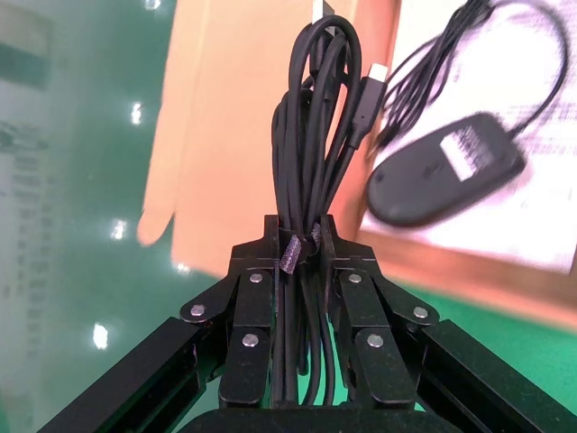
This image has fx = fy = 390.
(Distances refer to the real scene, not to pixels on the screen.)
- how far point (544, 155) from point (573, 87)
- 4.1 cm.
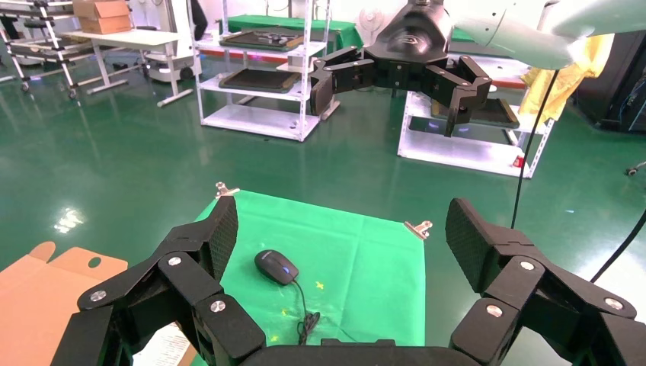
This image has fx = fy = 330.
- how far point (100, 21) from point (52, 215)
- 184.0 cm.
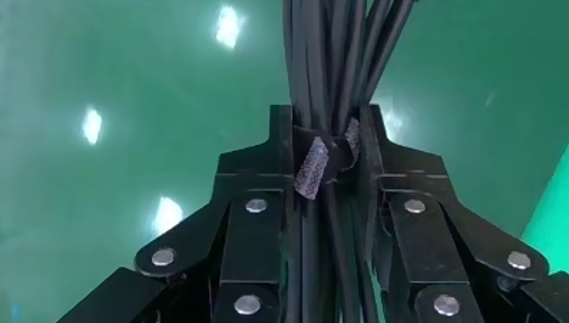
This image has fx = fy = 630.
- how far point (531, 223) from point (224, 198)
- 35.0 cm.
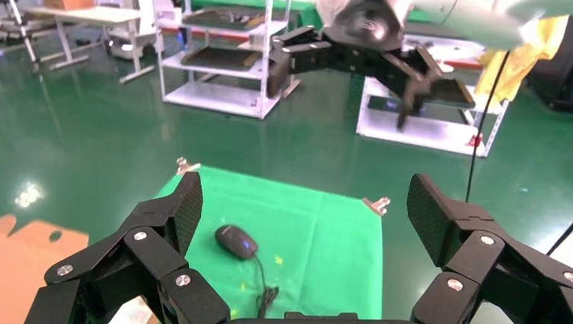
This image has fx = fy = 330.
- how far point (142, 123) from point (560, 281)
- 241.6 cm.
